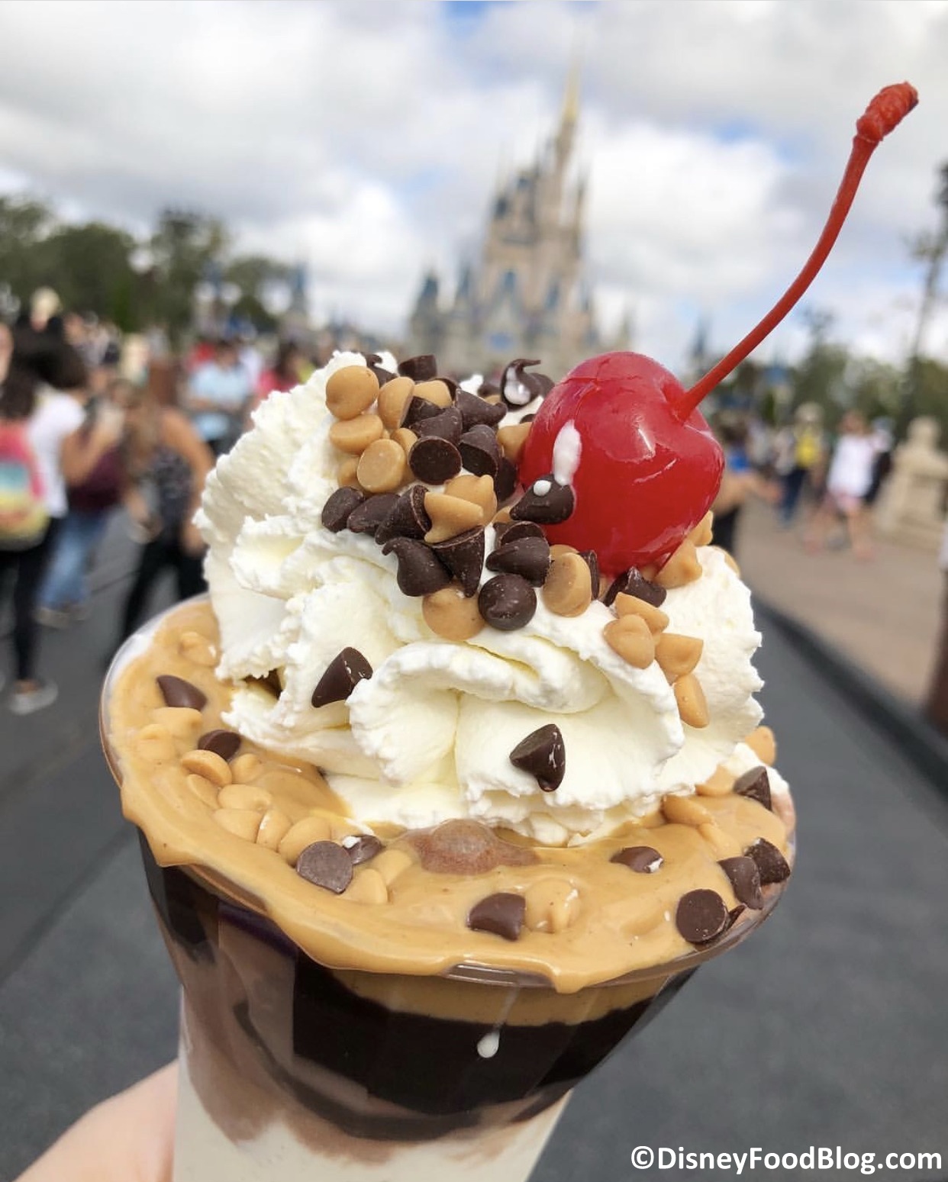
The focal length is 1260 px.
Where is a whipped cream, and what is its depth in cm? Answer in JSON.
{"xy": [434, 678], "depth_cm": 14.7}
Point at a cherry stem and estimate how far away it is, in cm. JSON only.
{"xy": [840, 207], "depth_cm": 14.1}
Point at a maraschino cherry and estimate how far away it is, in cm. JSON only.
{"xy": [661, 417], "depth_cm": 15.4}
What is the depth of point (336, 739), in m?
0.152
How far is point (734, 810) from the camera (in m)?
0.164
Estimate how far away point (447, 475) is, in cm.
15.3
